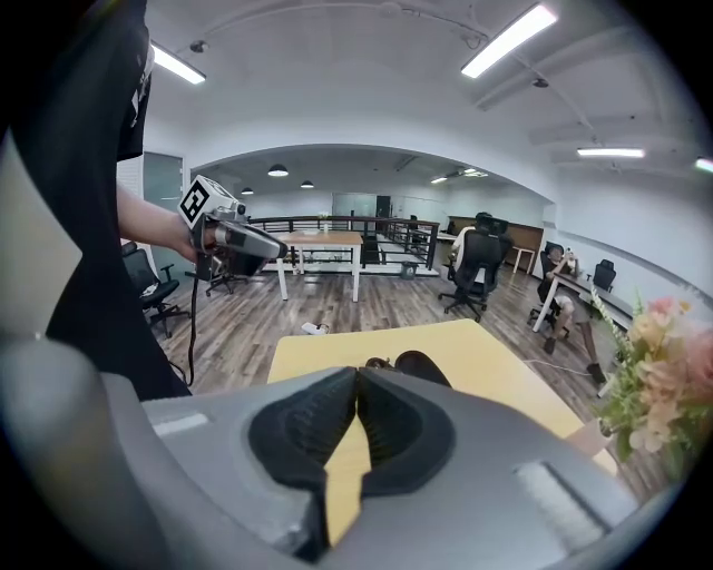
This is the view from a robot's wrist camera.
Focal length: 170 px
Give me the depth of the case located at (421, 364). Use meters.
0.3 meters
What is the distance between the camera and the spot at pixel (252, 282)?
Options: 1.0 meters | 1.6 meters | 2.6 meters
2.6 meters
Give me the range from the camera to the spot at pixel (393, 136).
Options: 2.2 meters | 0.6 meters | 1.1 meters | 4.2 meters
2.2 meters
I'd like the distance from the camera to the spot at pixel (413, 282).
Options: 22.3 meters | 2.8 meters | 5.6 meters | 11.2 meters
2.8 meters
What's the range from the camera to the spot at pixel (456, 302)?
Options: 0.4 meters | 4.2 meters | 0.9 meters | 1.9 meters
1.9 meters
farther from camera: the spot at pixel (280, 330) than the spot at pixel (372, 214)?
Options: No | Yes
No
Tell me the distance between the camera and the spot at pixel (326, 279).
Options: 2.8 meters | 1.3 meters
2.8 meters
